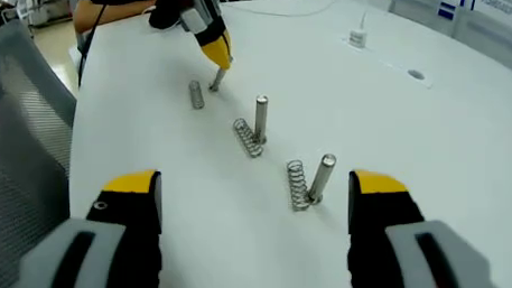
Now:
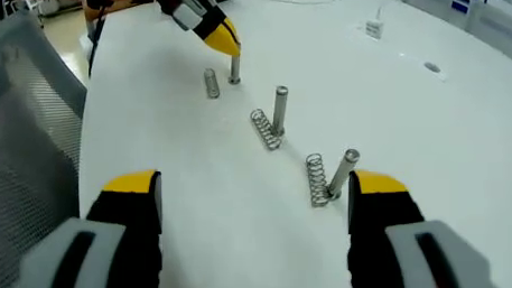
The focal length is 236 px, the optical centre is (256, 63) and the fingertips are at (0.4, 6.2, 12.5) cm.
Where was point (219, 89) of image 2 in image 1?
[203, 101]
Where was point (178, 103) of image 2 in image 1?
[164, 113]
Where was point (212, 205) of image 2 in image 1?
[198, 209]
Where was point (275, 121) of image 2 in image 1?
[256, 130]
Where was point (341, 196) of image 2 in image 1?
[322, 200]
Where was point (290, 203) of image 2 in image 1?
[273, 207]
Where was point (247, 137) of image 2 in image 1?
[230, 144]
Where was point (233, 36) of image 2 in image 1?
[228, 48]
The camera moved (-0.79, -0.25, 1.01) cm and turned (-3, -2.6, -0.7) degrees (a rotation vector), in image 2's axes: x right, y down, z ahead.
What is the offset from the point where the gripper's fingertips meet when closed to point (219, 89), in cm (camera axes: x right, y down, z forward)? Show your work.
Same point in image 1: (203, 101)
Lens distortion: small
With the camera's turn undone = (203, 101) rotated by (3, 2.6, 0.7) degrees = (214, 88)
Disparity in x = 214 − 219 = -5 px, too small to triangulate
Estimated depth ≈ 31.0 cm
Right of the camera ≈ -5.0 cm
Down from the camera ≈ 3.6 cm
From the fingertips = (right, down, depth) − fingertips = (-5.0, 3.6, 31.0) − (0.4, 6.2, 12.5) = (-5.4, -2.6, 18.5) cm
Would the fingertips close on that exact spot? no
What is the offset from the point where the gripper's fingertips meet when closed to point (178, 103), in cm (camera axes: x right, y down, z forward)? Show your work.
Same point in image 1: (164, 113)
Lens distortion: small
With the camera's turn undone = (164, 113) rotated by (3, 2.6, 0.7) degrees = (176, 98)
Disparity in y = 98 − 103 = -5 px, too small to triangulate
Estimated depth ≈ 28.1 cm
Right of the camera ≈ -9.7 cm
Down from the camera ≈ 5.0 cm
From the fingertips = (right, down, depth) − fingertips = (-9.7, 5.0, 28.1) − (0.4, 6.2, 12.5) = (-10.1, -1.2, 15.6) cm
Would the fingertips close on that exact spot? no
